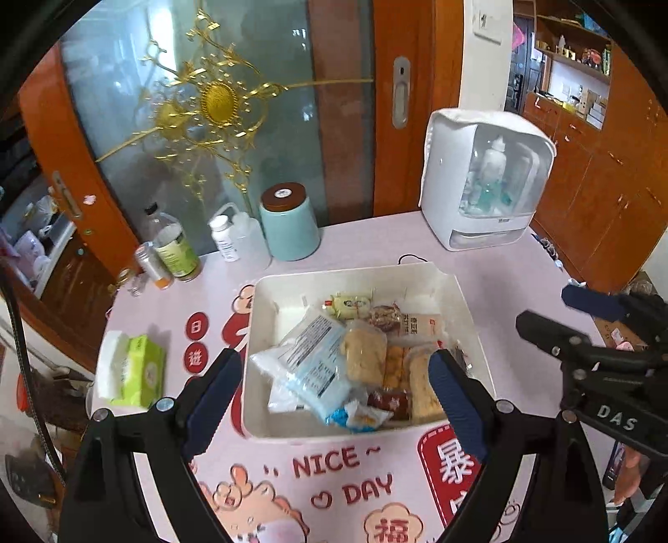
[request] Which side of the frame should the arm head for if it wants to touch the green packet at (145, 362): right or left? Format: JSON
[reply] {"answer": "left"}
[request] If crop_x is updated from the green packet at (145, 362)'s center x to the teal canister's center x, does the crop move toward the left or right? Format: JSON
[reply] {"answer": "right"}
